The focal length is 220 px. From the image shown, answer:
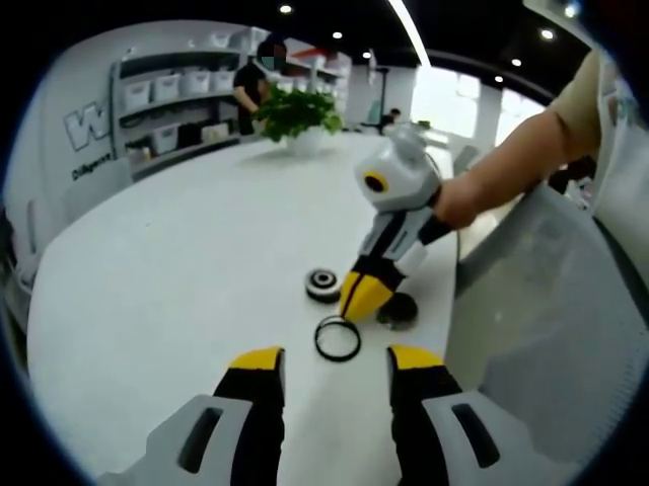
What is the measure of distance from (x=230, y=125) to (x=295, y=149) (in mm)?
2166

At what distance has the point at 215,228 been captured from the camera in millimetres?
356

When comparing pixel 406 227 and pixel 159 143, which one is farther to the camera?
pixel 159 143

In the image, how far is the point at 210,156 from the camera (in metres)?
0.911

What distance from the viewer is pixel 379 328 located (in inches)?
8.40

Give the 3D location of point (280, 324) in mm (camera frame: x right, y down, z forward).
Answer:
(-54, 79, 212)

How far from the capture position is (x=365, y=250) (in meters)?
0.237

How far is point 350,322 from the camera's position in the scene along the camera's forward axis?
0.218m

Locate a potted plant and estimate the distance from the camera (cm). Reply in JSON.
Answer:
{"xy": [296, 112], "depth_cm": 66.7}

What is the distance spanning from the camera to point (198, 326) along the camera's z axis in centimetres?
19.6

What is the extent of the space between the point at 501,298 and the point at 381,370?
178mm

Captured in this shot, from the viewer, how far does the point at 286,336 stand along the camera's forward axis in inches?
7.92

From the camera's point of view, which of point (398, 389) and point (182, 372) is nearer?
point (398, 389)

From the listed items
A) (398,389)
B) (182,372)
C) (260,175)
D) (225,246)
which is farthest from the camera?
(260,175)

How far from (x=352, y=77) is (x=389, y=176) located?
16.984ft

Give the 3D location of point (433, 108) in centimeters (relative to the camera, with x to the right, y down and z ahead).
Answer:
(223.0, -308.6, 361.3)

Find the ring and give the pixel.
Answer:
(337, 339)

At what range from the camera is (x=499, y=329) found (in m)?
0.185

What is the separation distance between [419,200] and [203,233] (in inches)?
13.77
